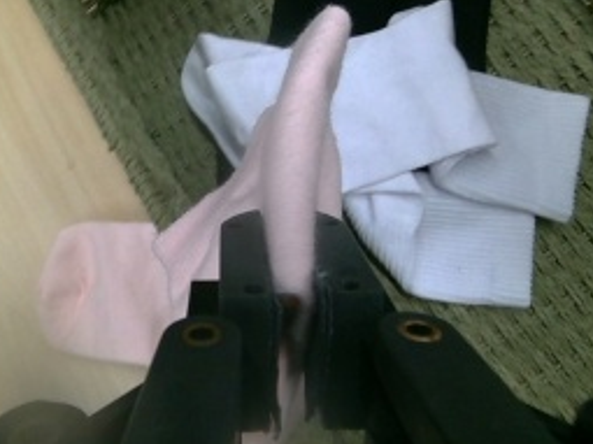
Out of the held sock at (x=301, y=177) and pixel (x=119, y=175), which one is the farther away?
pixel (x=119, y=175)

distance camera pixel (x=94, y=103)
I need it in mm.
185 mm

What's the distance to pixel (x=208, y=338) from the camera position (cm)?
7.1 cm

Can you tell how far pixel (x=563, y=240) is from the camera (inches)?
11.4 in

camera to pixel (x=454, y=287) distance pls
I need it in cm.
28.0 cm

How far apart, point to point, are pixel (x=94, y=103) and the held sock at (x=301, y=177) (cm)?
11.7 cm

